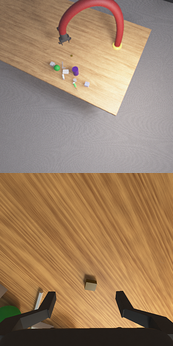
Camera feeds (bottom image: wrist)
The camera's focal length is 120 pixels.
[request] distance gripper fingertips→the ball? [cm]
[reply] 20.1 centimetres.
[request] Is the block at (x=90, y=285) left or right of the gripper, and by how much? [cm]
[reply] Right 1.0 centimetres.
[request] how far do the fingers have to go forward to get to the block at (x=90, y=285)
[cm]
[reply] 10.1 centimetres.
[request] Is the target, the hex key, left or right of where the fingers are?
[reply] Left.
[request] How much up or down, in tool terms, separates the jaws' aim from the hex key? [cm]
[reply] Down 9.8 centimetres.
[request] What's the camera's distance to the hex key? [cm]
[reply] 24.4 centimetres.
